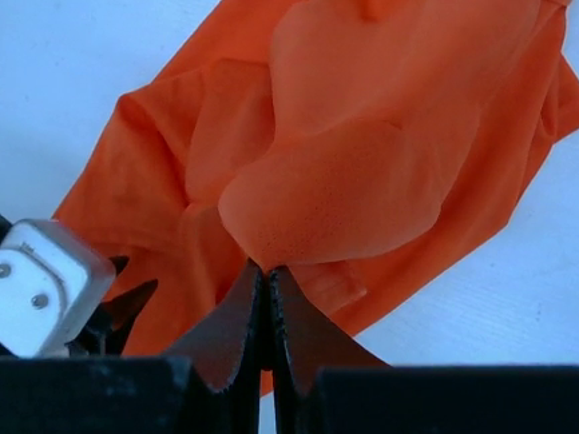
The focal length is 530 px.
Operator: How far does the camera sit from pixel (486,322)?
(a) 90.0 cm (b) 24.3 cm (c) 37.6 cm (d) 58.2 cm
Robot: (c)
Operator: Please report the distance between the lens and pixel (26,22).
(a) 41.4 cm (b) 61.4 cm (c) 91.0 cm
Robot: (a)
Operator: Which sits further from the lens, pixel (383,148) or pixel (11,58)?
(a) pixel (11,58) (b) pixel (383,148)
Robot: (a)
